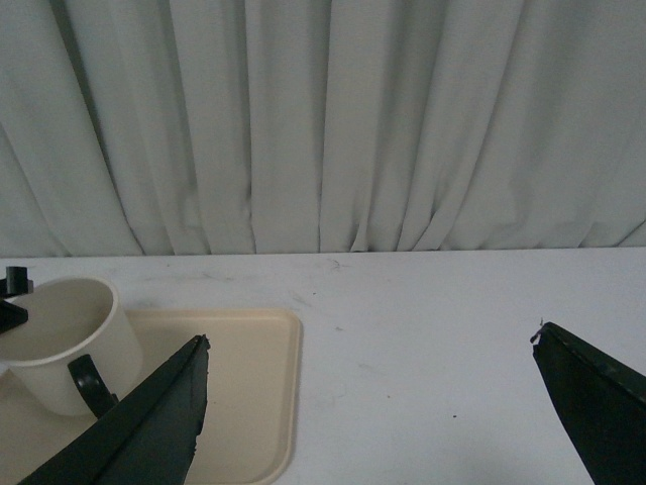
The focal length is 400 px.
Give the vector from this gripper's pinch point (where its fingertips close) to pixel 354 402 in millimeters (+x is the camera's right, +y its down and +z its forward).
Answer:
(23, 129, 292)

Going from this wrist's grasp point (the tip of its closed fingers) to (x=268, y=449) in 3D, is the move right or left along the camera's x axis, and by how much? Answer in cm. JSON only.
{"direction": "left", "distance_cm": 5.5}

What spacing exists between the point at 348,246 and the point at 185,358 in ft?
1.765

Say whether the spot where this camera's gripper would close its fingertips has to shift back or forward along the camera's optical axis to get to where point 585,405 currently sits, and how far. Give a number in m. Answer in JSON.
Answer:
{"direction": "back", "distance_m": 0.019}

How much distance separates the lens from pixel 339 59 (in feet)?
1.470

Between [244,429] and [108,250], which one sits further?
[108,250]

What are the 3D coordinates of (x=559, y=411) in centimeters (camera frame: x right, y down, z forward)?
(5.4, 3.7, 9.0)

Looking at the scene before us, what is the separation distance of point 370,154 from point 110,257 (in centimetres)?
43.7

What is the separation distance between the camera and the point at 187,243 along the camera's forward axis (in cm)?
61.7

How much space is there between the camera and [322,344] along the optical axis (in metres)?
0.464

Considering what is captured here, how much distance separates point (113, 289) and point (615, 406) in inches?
15.43

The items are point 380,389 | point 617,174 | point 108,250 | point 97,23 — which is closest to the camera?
point 380,389

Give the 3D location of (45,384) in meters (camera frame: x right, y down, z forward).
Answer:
(-0.227, 0.112, 0.325)

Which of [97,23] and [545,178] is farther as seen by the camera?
[545,178]

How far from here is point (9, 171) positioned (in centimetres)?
53.2

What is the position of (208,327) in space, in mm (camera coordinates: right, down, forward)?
(-140, 98, 487)

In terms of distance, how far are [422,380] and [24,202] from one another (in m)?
0.582

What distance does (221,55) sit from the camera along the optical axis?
442mm

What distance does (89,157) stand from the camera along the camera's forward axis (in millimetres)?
519

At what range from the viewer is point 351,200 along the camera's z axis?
56.0cm

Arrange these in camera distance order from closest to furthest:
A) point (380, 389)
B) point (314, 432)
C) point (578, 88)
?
point (314, 432) < point (380, 389) < point (578, 88)

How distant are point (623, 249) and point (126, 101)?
754 mm

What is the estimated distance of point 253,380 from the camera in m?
0.415

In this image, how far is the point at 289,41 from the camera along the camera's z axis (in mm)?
445

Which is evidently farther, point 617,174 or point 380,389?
point 617,174

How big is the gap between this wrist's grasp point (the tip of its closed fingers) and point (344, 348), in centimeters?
36.9

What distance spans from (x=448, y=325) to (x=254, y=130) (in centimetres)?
33.6
